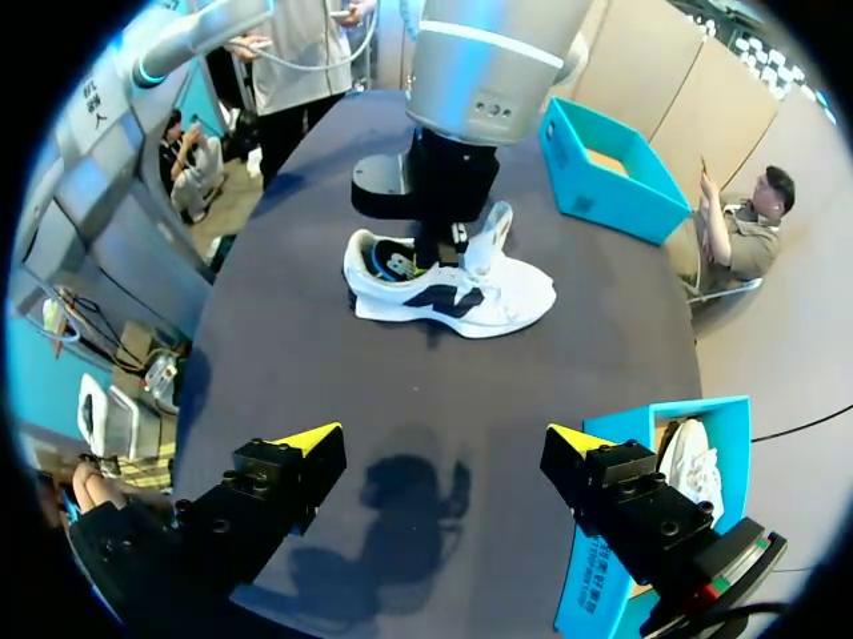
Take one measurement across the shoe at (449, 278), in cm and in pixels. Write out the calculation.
Real size ≈ 23.9 cm
Edge pixels: (355, 298), (526, 263)
Size in pixels = sqrt((526 - 355)^2 + (298 - 263)^2) = 175 px
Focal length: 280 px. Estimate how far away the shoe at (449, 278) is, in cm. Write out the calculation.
Distance from the camera = focal length * real size / size in pixels = 280 * 23.9 / 175 = 38.2 cm
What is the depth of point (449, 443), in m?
0.335
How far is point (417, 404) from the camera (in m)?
0.351
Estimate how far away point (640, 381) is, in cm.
39.0
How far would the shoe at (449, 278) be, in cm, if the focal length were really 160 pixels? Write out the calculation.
Distance from the camera = focal length * real size / size in pixels = 160 * 23.9 / 175 = 21.9 cm
